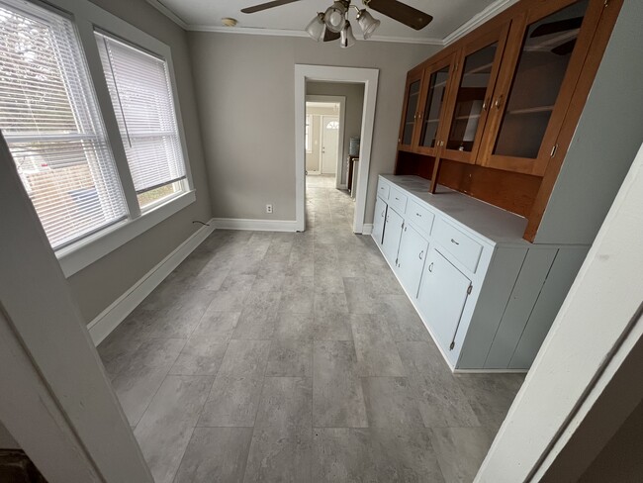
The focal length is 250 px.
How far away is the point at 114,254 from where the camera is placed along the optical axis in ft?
6.31

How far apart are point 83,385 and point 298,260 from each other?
2.51 meters

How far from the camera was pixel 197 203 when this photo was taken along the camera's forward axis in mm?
3287

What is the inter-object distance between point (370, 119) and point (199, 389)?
130 inches

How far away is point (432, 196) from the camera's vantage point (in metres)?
2.21

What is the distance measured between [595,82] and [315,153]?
8510mm

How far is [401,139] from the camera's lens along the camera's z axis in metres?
3.21

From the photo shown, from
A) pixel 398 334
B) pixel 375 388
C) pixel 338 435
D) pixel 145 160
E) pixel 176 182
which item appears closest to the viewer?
pixel 338 435

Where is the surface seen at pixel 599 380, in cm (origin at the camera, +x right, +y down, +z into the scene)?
(49, 24, 44)

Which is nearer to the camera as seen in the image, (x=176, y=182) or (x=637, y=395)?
(x=637, y=395)

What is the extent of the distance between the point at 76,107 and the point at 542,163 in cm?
278

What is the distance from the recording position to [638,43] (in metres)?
0.93

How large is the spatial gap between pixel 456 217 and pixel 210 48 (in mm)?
3368

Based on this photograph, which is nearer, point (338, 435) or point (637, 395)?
point (637, 395)

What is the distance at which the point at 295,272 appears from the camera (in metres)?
2.73

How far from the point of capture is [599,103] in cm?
102

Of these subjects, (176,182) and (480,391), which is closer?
(480,391)

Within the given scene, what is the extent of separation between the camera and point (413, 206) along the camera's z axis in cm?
225

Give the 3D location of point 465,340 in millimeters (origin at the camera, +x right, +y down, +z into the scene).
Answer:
(867, 599, 1495)

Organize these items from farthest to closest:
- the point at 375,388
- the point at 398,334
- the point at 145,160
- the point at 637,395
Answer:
the point at 145,160
the point at 398,334
the point at 375,388
the point at 637,395

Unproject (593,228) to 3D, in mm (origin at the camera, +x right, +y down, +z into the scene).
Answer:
(1362, -67, 1245)

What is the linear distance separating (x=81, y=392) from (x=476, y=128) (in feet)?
7.65

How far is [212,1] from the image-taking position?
2.28m
